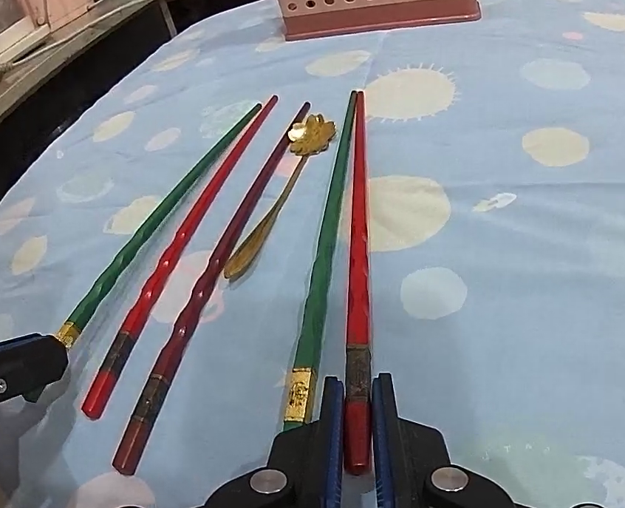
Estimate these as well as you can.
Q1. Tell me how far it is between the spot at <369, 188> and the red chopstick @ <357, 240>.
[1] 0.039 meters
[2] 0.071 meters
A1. 1

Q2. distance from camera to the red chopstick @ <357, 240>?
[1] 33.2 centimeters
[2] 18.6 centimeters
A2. 2

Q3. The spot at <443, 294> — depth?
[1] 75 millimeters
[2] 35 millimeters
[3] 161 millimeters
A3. 3

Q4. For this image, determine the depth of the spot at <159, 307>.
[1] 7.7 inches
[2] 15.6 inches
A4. 1

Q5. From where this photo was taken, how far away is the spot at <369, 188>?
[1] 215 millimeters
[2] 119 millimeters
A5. 1

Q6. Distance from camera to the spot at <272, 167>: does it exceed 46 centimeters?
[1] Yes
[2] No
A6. 2

